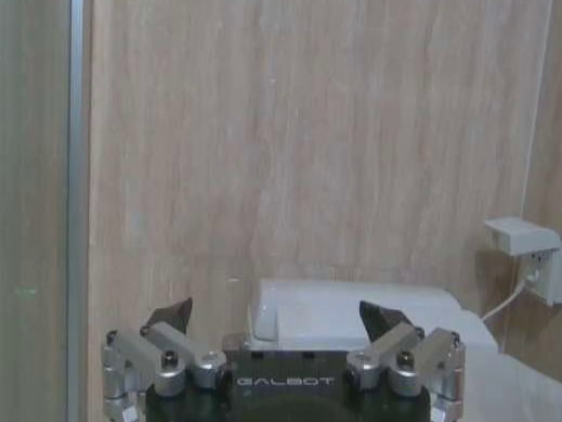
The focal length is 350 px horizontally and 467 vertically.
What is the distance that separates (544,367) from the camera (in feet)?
2.76

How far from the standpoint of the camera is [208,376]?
0.444 feet

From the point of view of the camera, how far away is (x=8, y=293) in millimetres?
664

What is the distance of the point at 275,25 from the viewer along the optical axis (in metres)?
0.77

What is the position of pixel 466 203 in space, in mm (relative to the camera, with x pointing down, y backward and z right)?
(-14, -872, 451)

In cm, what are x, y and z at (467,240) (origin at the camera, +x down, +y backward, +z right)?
(5.4, -88.1, 45.8)

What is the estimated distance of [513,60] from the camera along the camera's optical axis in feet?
2.85

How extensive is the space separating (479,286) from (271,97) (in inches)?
24.79

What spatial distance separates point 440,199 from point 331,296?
36.8cm

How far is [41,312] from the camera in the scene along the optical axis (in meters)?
0.67

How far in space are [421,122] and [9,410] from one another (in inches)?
39.53

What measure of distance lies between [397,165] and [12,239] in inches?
32.80

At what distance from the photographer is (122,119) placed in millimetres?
734

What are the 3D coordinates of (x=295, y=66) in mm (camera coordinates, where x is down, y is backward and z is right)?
(-243, -780, 30)

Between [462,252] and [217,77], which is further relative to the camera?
[462,252]

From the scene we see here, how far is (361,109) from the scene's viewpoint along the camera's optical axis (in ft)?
2.65

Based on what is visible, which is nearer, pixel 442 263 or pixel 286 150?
pixel 286 150

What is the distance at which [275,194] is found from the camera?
79.2 cm

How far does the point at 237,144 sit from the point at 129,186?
24.6cm

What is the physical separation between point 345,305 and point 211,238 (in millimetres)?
315

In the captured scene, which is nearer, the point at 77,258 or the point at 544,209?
the point at 77,258
